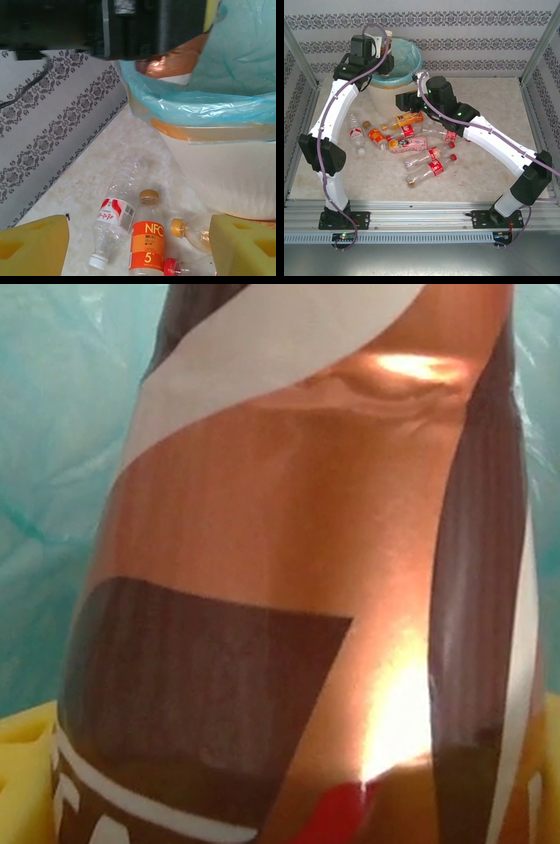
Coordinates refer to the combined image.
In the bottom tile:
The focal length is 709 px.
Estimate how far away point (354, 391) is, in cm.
6.6
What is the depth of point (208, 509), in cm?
6.5
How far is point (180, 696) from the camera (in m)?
0.061
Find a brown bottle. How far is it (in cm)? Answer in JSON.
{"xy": [318, 491], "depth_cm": 6.4}
